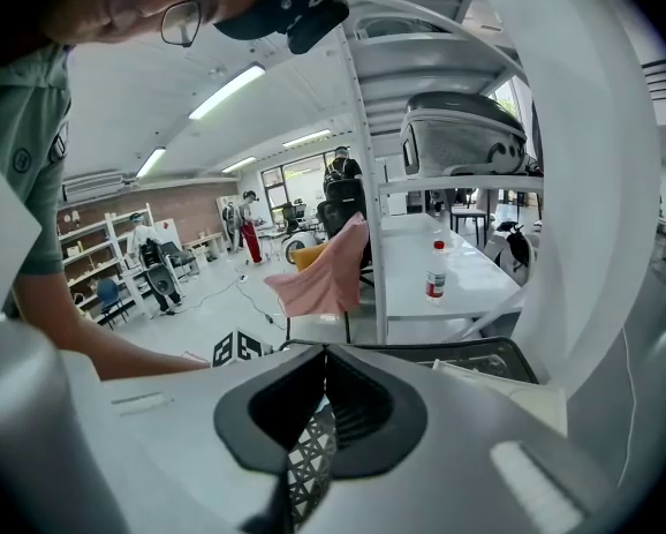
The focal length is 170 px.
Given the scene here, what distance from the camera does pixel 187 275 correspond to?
153.81 inches

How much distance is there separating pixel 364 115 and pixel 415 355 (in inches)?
24.19

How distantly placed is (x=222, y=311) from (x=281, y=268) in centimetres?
135.3

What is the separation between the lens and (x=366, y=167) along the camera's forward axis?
39.2cm

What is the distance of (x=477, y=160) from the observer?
348 mm

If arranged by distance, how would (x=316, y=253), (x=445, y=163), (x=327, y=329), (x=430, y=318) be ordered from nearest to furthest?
(x=445, y=163)
(x=430, y=318)
(x=316, y=253)
(x=327, y=329)

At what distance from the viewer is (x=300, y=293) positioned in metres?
1.217

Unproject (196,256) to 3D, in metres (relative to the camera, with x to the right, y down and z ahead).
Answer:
(-3.912, -0.267, 4.286)

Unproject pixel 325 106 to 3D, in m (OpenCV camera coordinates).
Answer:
(-0.142, -3.167, 2.723)

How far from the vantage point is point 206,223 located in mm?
4675

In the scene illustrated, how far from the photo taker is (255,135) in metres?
3.273

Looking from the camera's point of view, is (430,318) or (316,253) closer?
(430,318)

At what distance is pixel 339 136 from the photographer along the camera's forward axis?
3.898 m

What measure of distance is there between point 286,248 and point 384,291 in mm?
1082

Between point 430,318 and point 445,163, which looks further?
point 430,318

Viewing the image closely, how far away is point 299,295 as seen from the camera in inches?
48.43

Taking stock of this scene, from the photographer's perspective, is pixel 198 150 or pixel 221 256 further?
pixel 221 256

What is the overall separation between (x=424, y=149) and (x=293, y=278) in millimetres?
1010

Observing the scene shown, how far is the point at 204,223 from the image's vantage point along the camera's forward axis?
4.626 meters

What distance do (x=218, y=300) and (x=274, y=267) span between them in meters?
1.245

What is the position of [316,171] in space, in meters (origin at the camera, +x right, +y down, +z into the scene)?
(-0.443, -2.549, 4.306)

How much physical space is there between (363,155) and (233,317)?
7.775ft

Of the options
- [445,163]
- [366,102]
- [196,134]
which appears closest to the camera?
[445,163]
